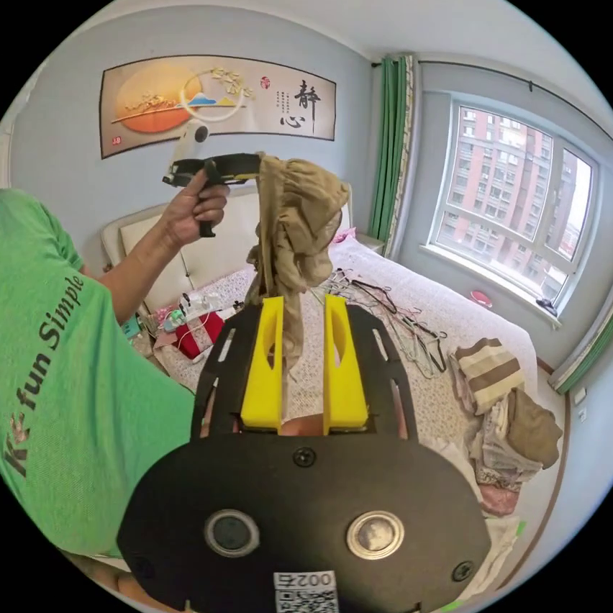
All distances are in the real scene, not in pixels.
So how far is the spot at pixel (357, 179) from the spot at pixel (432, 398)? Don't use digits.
Two hundred forty-five centimetres.

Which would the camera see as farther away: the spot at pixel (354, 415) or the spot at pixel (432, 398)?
The spot at pixel (432, 398).

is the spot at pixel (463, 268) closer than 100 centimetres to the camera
No.

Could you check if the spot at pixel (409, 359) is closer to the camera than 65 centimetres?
No.

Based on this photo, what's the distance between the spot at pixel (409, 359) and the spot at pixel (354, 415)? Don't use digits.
One hundred fourteen centimetres.

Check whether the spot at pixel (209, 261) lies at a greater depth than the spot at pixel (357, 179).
No.

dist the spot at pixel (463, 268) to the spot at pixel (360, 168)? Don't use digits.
One hundred seventy centimetres.

